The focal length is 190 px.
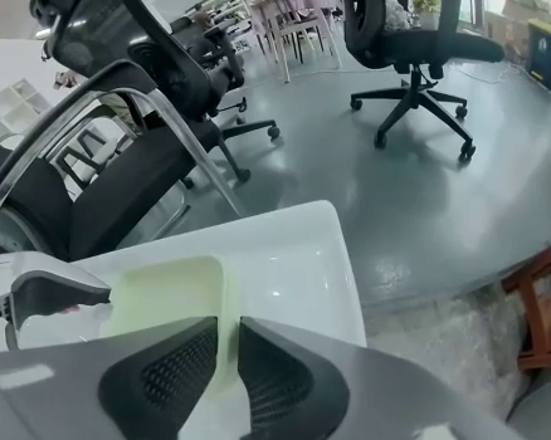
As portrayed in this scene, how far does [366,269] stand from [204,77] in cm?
82.8

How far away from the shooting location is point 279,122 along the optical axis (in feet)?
3.67

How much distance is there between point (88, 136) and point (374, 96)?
6.059ft

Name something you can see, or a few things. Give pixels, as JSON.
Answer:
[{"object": "soap dish", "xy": [161, 289]}, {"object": "white sink", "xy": [308, 262]}]

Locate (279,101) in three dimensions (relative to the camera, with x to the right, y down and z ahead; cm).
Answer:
(6.4, -87.9, 129.9)

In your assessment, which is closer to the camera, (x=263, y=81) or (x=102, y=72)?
(x=102, y=72)

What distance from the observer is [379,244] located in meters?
0.58

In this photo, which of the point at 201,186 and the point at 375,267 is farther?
the point at 201,186

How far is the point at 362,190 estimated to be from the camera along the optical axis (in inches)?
27.58

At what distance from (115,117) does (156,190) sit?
52.8cm

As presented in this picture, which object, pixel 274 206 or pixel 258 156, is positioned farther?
pixel 258 156

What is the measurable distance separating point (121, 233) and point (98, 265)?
149 mm

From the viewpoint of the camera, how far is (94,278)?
11.4 cm

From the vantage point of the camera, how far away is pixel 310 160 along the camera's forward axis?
858mm

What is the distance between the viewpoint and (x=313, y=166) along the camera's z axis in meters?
0.83

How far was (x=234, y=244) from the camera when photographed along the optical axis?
0.471 ft

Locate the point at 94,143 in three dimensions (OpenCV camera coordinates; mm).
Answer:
(-1267, -578, 923)

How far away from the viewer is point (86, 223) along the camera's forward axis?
0.30 metres
